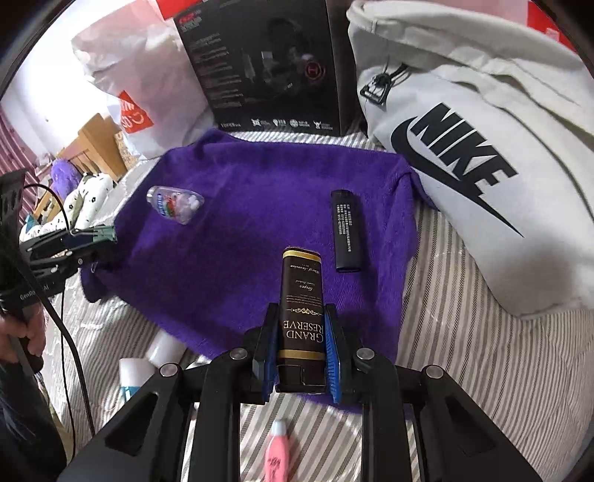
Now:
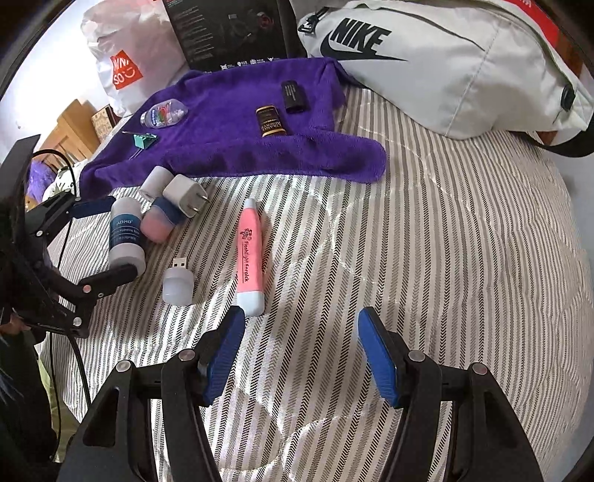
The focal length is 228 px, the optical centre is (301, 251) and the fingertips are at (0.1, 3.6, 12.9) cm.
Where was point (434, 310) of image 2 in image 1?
out of view
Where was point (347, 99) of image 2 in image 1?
[419, 241]
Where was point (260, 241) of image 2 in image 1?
[287, 467]
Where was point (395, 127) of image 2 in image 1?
[469, 311]
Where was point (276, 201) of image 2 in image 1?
[308, 423]
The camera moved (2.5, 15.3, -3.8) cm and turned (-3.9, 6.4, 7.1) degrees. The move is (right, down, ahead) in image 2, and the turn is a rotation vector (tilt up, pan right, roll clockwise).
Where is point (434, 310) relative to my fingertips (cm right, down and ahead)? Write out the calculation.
In image 1: out of view, so can't triangulate
Estimated depth ≈ 12.6 cm
Right of the camera ≈ 8.6 cm
Down from the camera ≈ 3.8 cm
From the fingertips = (right, down, depth) - fingertips = (8.6, 3.8, 12.6) - (0.1, 3.6, 12.9) = (8.5, 0.2, -0.3) cm
Between the fingers? no
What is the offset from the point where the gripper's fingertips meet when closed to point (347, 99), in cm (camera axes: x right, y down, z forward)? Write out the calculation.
In image 1: (419, 241)
Lens distortion: too large to triangulate
Estimated depth ≈ 23.2 cm
Right of the camera ≈ 5.7 cm
Down from the camera ≈ -18.7 cm
From the fingertips = (right, down, depth) - fingertips = (5.7, -18.7, 23.2) - (0.1, 3.6, 12.9) = (5.6, -22.3, 10.3) cm
Between the fingers? no
